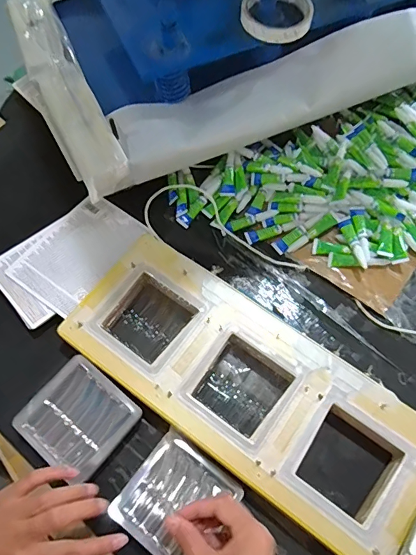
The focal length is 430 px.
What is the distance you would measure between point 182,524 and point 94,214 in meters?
0.414

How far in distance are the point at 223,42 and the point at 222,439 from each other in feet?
1.569

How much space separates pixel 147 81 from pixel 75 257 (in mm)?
246

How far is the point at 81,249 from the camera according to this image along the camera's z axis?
0.575 metres

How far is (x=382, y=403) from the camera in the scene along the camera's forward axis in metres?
0.468

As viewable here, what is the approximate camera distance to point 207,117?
0.580 metres

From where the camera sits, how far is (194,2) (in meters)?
0.544

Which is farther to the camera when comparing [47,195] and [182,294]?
[47,195]

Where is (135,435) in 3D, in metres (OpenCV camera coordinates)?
(-0.084, 0.182, 0.494)

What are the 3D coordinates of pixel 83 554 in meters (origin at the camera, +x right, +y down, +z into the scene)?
(-0.105, 0.233, 0.357)

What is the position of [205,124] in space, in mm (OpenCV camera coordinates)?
(-4, -202, 579)

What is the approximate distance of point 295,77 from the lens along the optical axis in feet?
1.926

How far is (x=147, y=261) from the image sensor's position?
0.545m

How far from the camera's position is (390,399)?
0.474 m

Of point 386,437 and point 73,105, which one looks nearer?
point 386,437

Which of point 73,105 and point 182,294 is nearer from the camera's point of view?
point 182,294

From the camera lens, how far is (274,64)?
60.0 centimetres

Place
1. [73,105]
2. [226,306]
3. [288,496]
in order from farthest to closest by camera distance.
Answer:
1. [73,105]
2. [226,306]
3. [288,496]

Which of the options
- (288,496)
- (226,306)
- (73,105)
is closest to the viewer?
(288,496)

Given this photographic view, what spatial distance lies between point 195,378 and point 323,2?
0.523m

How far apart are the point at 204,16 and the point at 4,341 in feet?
1.578

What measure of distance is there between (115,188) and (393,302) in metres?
0.393

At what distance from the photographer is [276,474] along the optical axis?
1.443 ft
